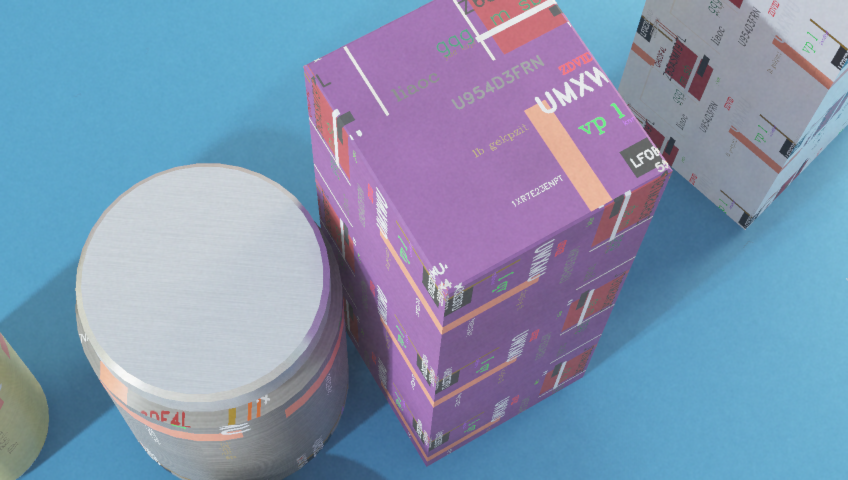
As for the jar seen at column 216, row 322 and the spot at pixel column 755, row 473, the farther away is the spot at pixel column 755, row 473.
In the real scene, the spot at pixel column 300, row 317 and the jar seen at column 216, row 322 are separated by twenty-five millimetres, point to point.
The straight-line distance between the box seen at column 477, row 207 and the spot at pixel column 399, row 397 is one hundred sixty-seven millimetres.
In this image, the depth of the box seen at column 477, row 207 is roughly four hundred two millimetres.
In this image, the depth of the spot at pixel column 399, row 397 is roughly five hundred fifty-five millimetres.
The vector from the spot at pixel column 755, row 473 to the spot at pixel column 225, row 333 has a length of two hundred twenty-one millimetres.
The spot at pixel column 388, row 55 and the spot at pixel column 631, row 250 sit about ninety-seven millimetres from each other.
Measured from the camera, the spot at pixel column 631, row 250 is four hundred fifty-nine millimetres away.
